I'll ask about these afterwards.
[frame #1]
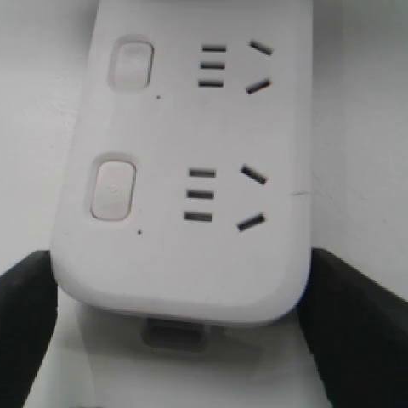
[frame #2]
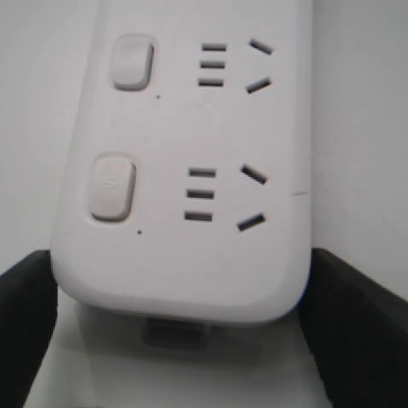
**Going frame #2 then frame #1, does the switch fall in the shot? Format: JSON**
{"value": "yes"}

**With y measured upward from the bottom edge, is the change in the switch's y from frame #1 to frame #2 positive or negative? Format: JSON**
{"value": "positive"}

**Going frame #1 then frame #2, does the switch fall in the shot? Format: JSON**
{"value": "no"}

